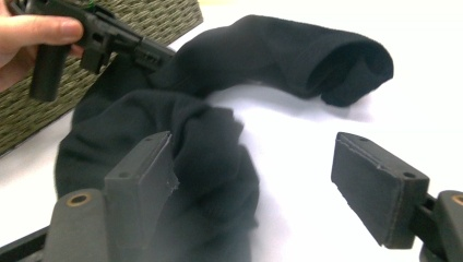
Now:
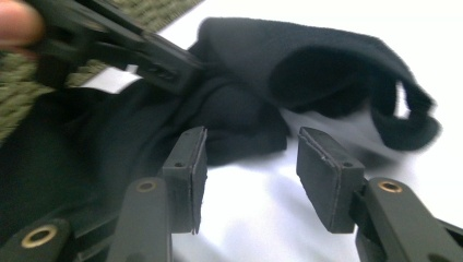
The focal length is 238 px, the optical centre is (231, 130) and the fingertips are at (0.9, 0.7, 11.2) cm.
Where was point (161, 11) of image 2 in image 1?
[175, 28]
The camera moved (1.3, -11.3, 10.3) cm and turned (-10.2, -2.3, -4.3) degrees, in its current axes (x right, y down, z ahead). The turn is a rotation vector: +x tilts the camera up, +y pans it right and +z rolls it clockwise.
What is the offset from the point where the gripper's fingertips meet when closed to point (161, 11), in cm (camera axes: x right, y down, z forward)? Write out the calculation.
Match in image 1: (175, 28)
Lens distortion: small
Without the rotation = (175, 28) rotated by (10.2, 2.3, 4.3) degrees = (190, -30)
Parallax in y = -30 - 11 = -41 px
Pixels from centre = -30 - 130 = -160 px
Depth = (focal length * move down - pixels from centre * move ahead) / parallax = (238 * (-11.3) - (-160) * 10.3) / (-41) = (-2689.4 - (-1648)) / (-41) = -1041.4 / (-41) = 25.4 cm
Right of the camera = (x - centre x) * depth / focal length = (161 - 231) * 25.4 / 238 = -7.5 cm
Down from the camera = (y - centre y) * depth / focal length = (11 - 130) * 25.4 / 238 = -12.7 cm
Offset = (right, down, depth) - fingertips = (-7.5, -12.7, 25.4) - (0.9, 0.7, 11.2) = (-8.4, -13.4, 14.2) cm
Is that point where the fingertips would close? no
